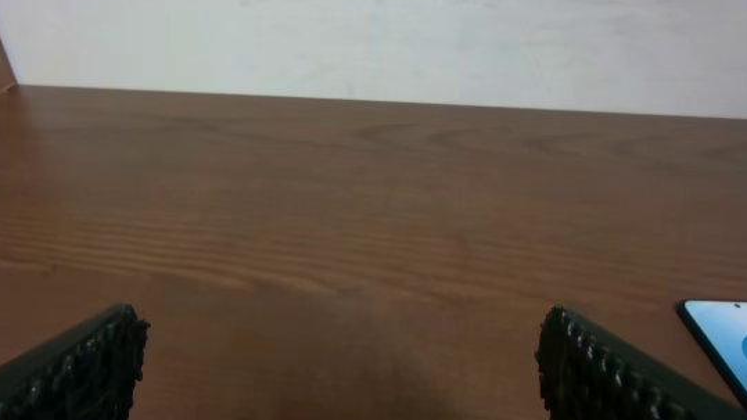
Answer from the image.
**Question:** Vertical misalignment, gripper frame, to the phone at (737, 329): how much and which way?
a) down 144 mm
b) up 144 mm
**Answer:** a

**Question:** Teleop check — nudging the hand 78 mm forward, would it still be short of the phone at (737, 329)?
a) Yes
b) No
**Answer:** a

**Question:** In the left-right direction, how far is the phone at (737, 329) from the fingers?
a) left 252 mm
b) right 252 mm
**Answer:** b

